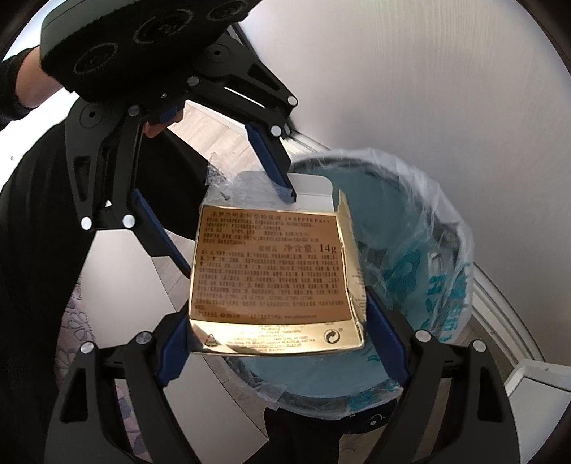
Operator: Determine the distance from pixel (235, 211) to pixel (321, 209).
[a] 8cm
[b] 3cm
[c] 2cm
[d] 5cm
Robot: d
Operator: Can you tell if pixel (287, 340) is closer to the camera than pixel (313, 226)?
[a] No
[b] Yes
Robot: b
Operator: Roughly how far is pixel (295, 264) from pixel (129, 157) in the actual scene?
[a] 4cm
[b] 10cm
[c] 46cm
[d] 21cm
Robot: b
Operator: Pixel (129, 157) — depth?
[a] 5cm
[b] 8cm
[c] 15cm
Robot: b
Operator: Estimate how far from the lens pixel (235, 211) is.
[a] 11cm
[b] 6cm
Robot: a
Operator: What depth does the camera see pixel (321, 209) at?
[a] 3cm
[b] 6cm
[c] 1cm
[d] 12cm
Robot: d
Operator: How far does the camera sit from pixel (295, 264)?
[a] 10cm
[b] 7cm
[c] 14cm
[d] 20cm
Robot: a
